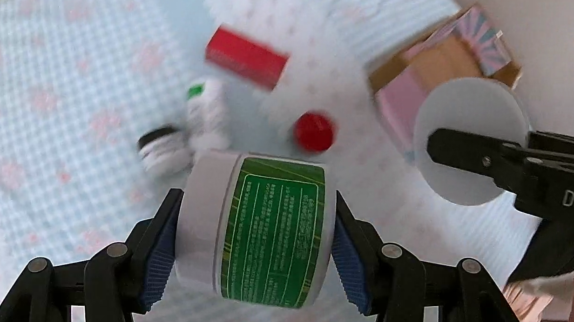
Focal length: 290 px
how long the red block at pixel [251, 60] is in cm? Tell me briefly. 10.0 cm.
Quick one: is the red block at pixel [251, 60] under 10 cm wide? Yes.
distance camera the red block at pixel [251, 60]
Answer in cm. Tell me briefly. Somewhere near 35.8 cm.
